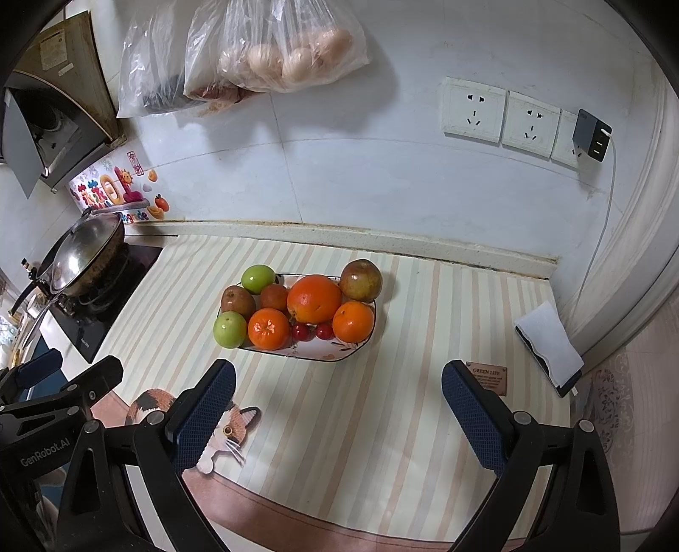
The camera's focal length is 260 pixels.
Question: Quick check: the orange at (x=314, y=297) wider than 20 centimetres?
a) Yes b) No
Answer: b

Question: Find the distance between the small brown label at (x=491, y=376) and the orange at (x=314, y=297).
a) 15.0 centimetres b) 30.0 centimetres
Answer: b

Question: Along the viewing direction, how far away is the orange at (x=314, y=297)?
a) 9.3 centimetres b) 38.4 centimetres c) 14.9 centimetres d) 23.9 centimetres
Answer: b

